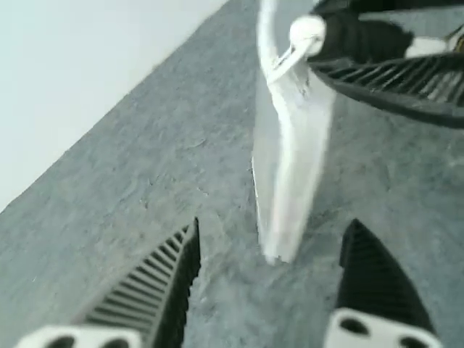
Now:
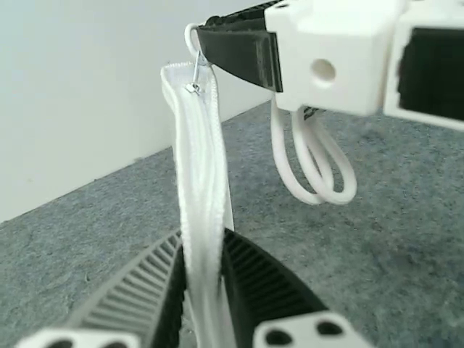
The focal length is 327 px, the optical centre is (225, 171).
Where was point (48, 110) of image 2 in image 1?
[85, 50]
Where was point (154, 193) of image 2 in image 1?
[197, 111]
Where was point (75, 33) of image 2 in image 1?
out of view
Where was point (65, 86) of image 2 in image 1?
[93, 24]
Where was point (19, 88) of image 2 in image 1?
[57, 37]
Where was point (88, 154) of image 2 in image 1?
[132, 86]
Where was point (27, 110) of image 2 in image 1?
[68, 55]
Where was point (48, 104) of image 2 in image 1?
[84, 45]
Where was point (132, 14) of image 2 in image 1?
out of view
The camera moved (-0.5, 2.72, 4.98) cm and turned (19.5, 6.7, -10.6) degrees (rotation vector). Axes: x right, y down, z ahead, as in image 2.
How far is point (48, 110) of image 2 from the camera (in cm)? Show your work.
In image 1: (85, 50)
Lens distortion: small
Without the rotation = (85, 50) rotated by (-19.5, -6.7, 10.6) degrees = (65, 137)
Shift in y = 137 − 110 = 27 px
Pixels from centre = 137 − 171 = -34 px
Depth = (focal length × move down − pixels from centre × move ahead) ÷ shift = (327 × 2.72 − (-34) × 4.98) ÷ 27 = (889.44 − (-169.32)) ÷ 27 = 1058.76 ÷ 27 = 39.2 cm
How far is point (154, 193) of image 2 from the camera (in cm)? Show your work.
In image 1: (197, 111)
Lens distortion: small
Without the rotation = (197, 111) rotated by (-19.5, -6.7, 10.6) degrees = (159, 215)
Shift in y = 215 − 193 = 22 px
Pixels from centre = 215 − 171 = 44 px
Depth = (focal length × move down − pixels from centre × move ahead) ÷ shift = (327 × 2.72 − 44 × 4.98) ÷ 22 = (889.44 − 219.12) ÷ 22 = 670.32 ÷ 22 = 30.5 cm
